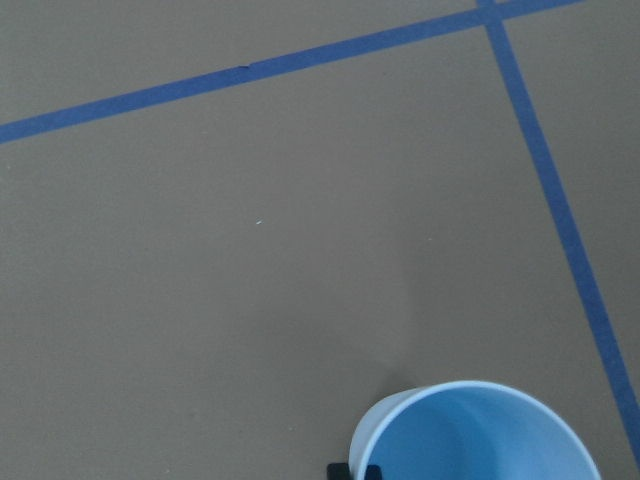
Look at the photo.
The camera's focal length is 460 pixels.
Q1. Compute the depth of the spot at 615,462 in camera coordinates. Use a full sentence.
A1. The spot at 615,462 appears at a camera distance of 21.7 centimeters.

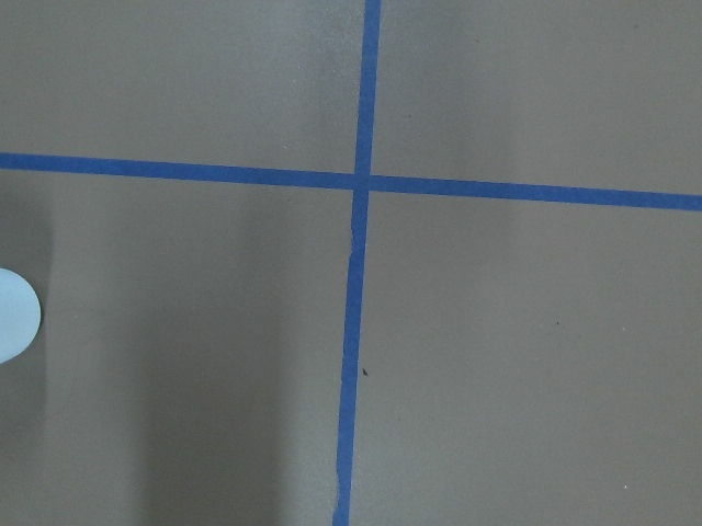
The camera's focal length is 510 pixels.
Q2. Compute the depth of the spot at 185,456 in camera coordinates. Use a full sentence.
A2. The spot at 185,456 appears at a camera distance of 31.4 centimeters.

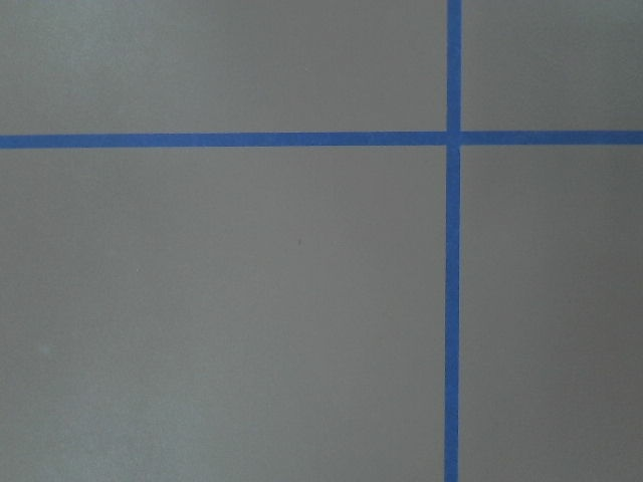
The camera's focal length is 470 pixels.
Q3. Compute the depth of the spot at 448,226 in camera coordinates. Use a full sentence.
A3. The spot at 448,226 appears at a camera distance of 34.0 centimeters.

